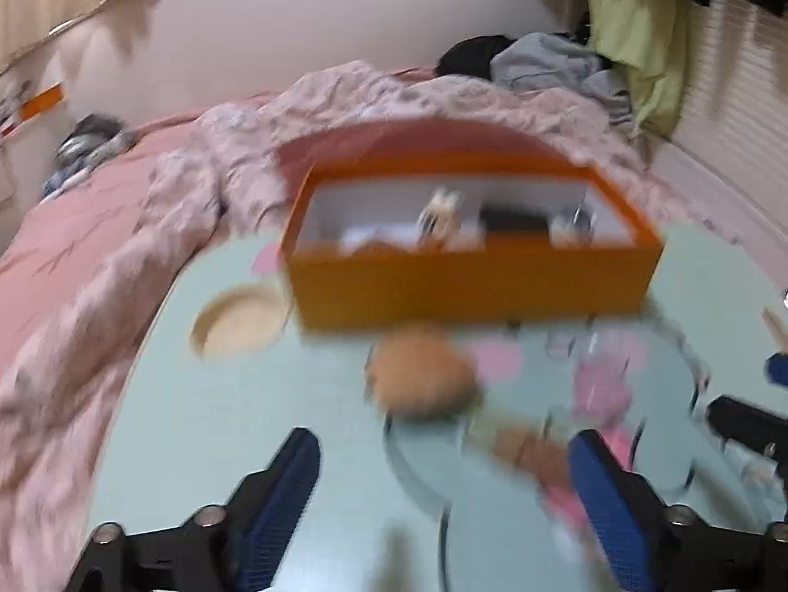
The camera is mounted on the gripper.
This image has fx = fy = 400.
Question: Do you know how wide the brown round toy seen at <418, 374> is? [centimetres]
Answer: 5.4 cm

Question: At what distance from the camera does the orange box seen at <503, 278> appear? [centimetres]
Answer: 22.4 cm

